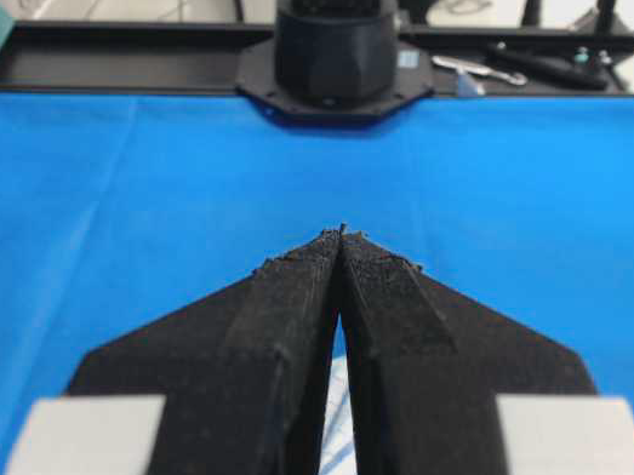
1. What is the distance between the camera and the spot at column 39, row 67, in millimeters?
About 847 millimeters
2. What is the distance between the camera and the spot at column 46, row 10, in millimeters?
About 2550 millimeters
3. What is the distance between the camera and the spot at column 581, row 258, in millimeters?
About 572 millimeters
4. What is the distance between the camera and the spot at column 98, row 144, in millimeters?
About 705 millimeters
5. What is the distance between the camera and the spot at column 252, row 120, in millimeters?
About 742 millimeters
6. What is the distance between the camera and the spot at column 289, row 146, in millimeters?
About 705 millimeters
